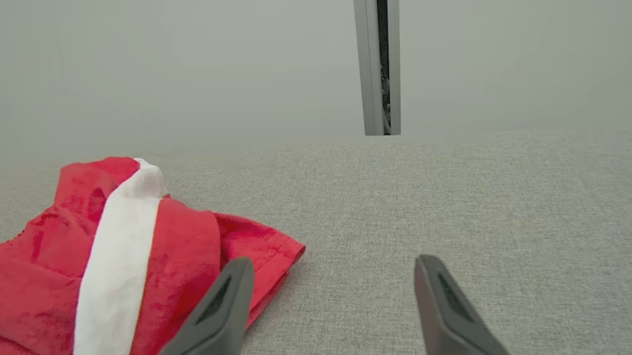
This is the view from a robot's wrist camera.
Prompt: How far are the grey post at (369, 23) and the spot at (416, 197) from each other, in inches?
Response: Best guess: 18.0 in.

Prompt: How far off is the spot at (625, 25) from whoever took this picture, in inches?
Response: It's about 23.4 in away.

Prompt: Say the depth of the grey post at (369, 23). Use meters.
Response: 0.676 m, roughly.

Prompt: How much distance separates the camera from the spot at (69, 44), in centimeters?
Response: The depth is 77.1 cm.

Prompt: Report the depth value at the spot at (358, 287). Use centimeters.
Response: Around 22.4 cm.

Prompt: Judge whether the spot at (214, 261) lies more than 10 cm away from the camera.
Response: Yes.

